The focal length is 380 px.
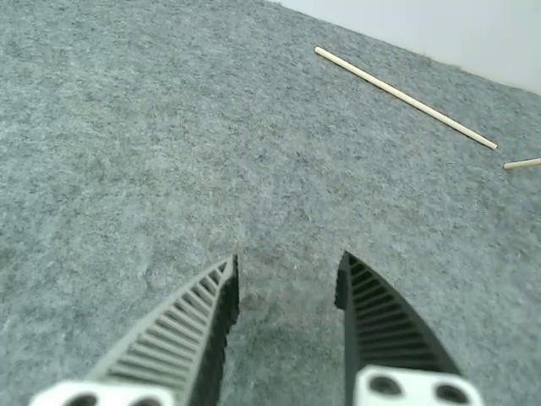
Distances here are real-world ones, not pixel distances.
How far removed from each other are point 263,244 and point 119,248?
0.079m

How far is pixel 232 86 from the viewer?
30.3 centimetres

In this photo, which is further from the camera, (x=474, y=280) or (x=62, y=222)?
(x=474, y=280)

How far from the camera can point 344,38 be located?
403 millimetres

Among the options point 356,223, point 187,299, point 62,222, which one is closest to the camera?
point 187,299

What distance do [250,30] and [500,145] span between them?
26.4cm

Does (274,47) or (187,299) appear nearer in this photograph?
(187,299)

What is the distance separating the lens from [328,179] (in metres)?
0.274

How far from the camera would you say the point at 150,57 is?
29.4cm

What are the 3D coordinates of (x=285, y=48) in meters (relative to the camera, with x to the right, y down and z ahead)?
(0.015, -0.145, 0.359)

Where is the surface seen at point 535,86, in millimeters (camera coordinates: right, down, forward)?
(316, -139, 452)

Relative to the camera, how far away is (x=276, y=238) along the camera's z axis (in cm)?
23.0

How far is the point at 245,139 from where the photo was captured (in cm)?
27.3

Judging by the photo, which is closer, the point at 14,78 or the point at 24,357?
the point at 24,357

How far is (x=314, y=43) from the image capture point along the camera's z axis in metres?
0.380

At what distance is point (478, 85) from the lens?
43.2 centimetres

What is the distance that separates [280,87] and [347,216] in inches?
5.17

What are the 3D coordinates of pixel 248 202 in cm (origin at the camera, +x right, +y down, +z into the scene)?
(-1.3, -0.1, 24.0)

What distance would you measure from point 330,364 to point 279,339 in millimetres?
29

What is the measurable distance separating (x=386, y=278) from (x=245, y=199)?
0.329ft

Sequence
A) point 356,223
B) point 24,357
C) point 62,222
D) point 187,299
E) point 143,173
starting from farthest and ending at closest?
point 356,223 > point 143,173 > point 62,222 > point 24,357 > point 187,299

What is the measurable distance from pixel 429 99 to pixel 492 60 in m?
0.121

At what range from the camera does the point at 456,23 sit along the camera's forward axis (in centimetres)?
40.7
